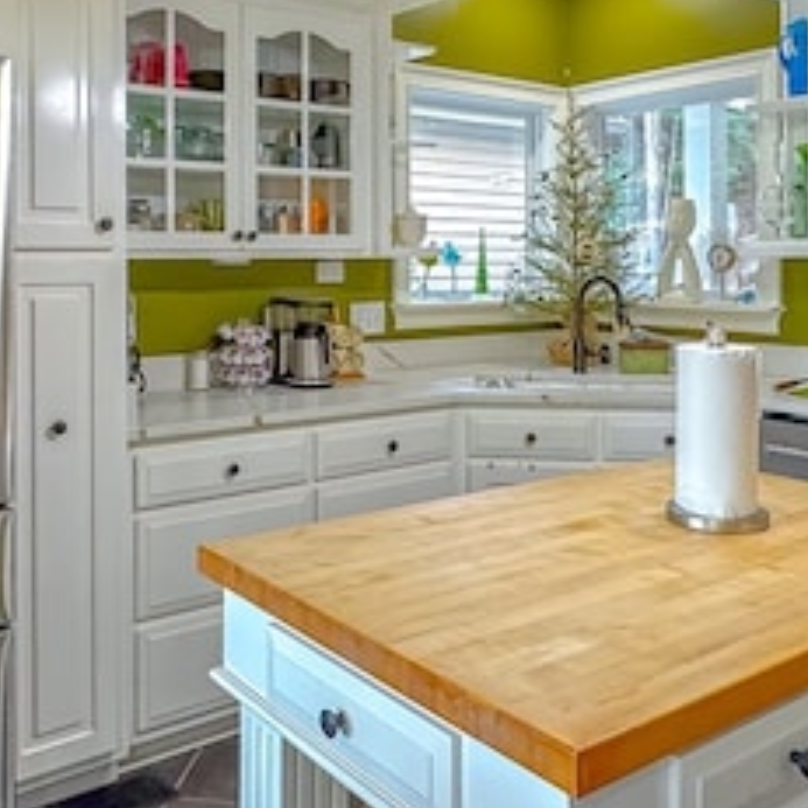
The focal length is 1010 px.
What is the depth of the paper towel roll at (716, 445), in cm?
165.1
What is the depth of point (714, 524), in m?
1.657
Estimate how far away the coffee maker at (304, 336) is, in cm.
353.9
